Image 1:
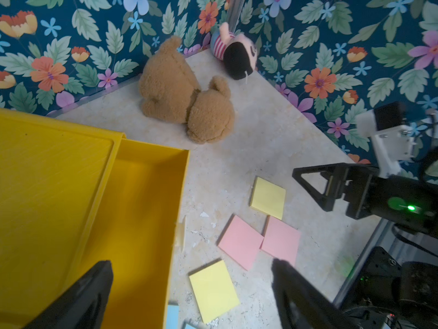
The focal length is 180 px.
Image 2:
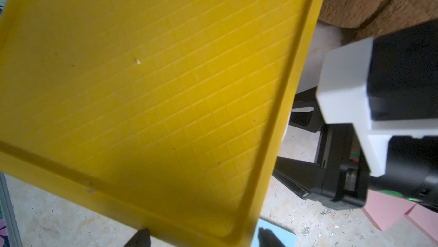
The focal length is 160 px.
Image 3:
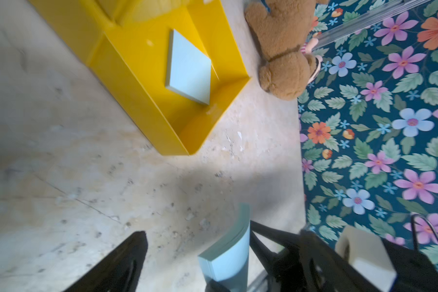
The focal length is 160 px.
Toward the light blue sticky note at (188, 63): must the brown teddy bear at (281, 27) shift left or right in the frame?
left
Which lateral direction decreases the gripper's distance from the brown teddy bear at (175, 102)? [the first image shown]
left
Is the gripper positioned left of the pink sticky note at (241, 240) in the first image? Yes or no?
yes
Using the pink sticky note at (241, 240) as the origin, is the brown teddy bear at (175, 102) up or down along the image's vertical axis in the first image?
up
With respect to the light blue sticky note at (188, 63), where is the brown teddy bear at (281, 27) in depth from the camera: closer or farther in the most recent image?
farther
